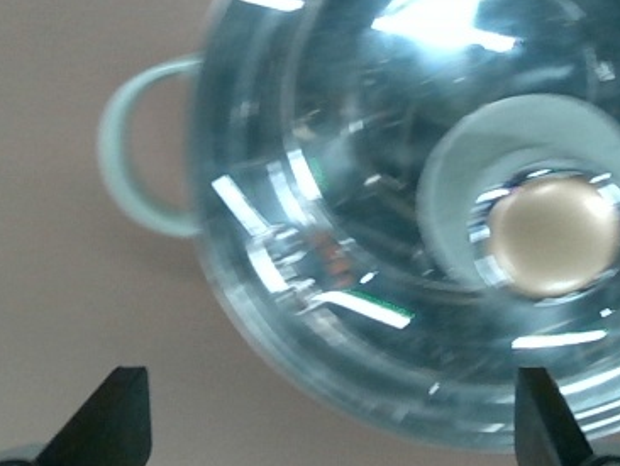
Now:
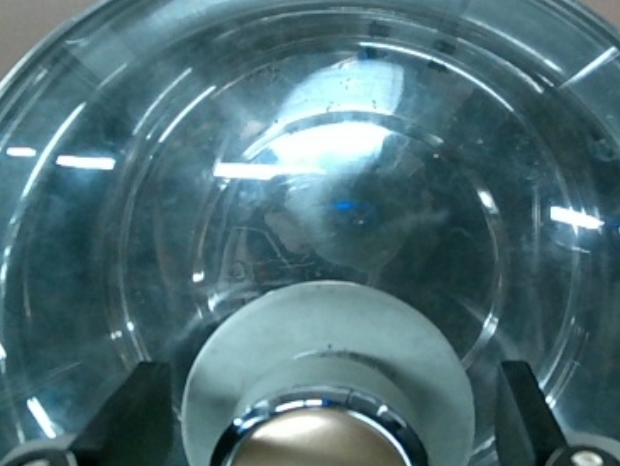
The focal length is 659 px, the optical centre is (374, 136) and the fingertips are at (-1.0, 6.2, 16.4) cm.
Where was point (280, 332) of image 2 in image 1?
[511, 130]
